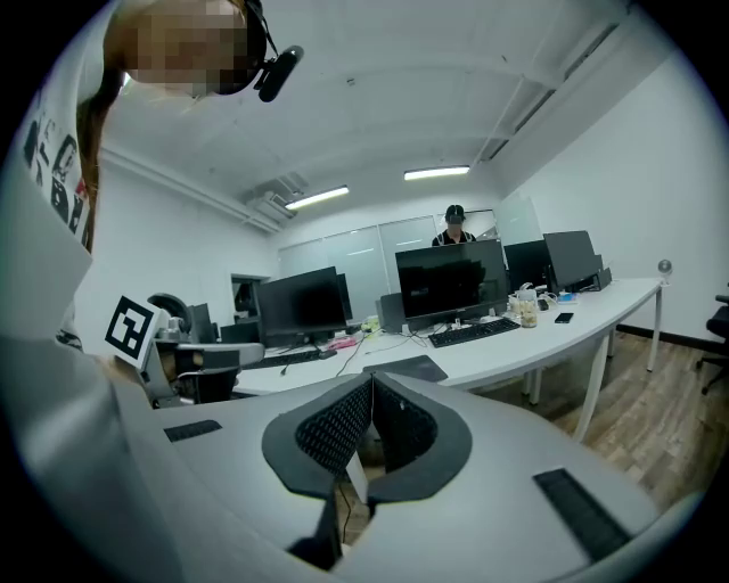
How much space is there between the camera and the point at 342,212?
3451mm

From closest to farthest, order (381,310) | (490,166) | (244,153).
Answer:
(381,310) → (244,153) → (490,166)

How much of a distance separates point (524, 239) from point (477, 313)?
2.863m

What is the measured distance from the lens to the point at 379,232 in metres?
3.384

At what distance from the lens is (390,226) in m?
3.362

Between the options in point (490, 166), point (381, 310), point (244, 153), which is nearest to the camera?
point (381, 310)

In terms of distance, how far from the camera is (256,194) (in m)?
2.903

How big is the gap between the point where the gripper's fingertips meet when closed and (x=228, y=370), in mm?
162

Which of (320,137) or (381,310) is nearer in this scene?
(381,310)

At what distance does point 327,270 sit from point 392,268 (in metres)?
2.547

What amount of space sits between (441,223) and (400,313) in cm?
296.5

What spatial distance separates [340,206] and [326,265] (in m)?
1.320

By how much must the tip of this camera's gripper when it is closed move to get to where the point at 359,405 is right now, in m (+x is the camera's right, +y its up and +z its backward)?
(-0.001, -0.012, 0.019)

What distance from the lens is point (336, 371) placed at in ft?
2.069

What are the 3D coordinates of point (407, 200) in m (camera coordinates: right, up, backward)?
(0.719, 1.886, -3.306)

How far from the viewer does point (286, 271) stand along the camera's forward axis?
11.823 feet

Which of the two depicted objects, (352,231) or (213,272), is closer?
(213,272)

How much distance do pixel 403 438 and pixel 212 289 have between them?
3.327 m

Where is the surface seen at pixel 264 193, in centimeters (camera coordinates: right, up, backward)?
(-224.6, 205.7, -296.1)

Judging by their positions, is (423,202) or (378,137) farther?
(423,202)

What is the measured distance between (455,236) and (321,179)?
3.080 metres

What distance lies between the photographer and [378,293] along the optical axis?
11.167 feet

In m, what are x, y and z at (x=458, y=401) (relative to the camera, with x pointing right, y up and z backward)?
(0.041, -0.052, -0.069)

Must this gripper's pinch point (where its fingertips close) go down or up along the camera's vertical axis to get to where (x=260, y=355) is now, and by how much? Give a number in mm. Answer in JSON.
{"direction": "down", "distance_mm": 24}

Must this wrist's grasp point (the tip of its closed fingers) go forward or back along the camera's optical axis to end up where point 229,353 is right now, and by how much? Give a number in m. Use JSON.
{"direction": "forward", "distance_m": 0.042}

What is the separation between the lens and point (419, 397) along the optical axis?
0.074 meters

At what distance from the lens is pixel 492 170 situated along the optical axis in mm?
3046
